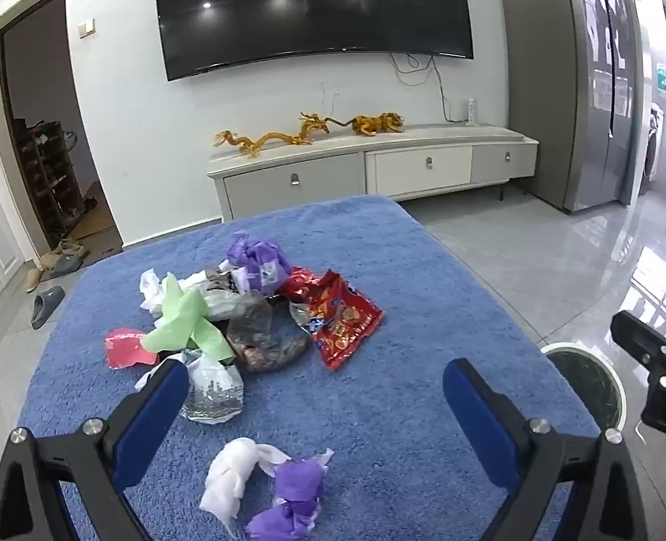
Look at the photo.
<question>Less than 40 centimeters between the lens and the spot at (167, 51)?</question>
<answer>No</answer>
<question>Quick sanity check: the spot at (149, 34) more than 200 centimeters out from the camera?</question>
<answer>No</answer>
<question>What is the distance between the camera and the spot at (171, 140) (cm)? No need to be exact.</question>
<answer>120</answer>
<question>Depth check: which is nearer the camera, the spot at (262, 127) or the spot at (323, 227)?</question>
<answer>spot at (323, 227)</answer>
